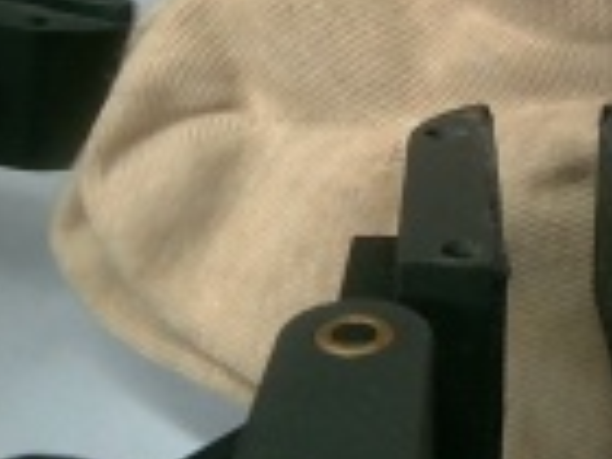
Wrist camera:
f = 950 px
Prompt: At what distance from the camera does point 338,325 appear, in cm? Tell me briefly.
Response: Along the camera's viewing axis, point 338,325 is 7.1cm out.

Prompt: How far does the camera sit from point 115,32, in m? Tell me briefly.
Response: Measured from the camera, point 115,32 is 0.144m away.

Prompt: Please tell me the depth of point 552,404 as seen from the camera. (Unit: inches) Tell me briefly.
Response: In this image, the depth of point 552,404 is roughly 3.6in.

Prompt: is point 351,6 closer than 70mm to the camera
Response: No

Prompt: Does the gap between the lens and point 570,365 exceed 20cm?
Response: No

